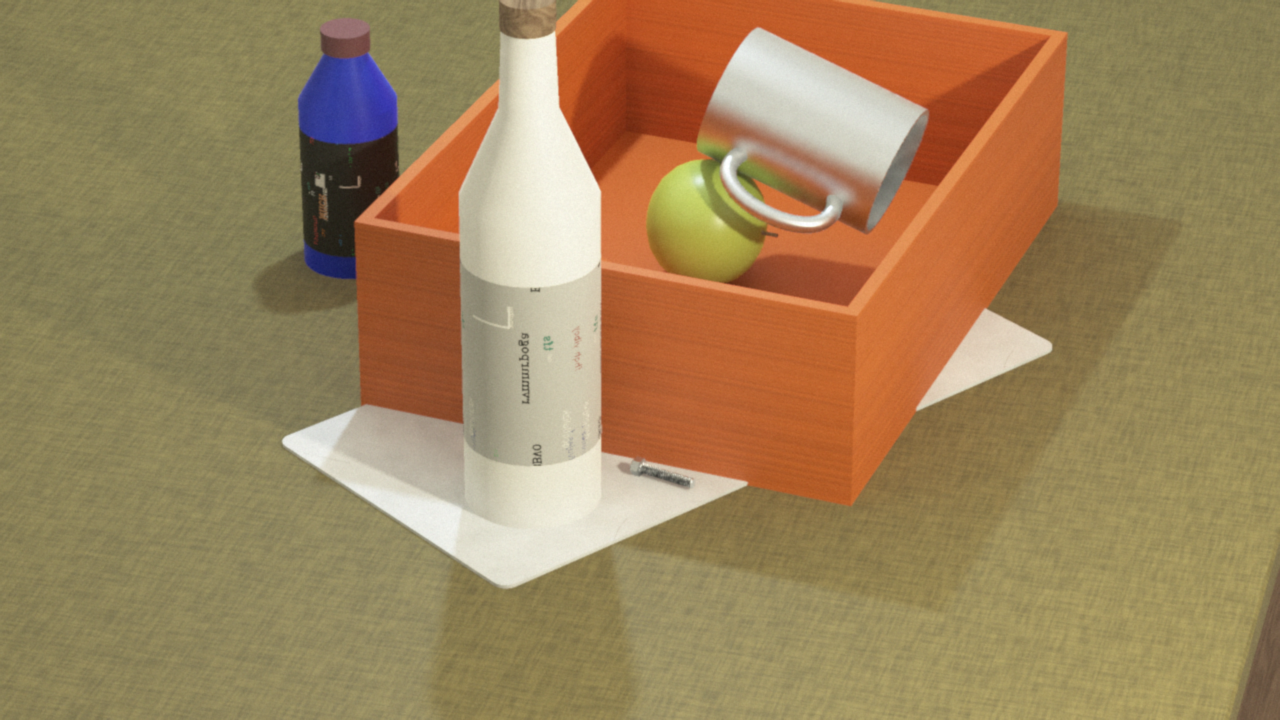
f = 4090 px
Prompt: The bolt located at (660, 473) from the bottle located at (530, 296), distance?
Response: About 0.16 m apart.

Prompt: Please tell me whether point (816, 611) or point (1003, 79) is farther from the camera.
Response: Point (1003, 79).

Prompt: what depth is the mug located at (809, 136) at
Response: The mug located at (809, 136) sits about 2.42 m away.

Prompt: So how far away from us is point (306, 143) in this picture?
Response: 2.48 m or so.

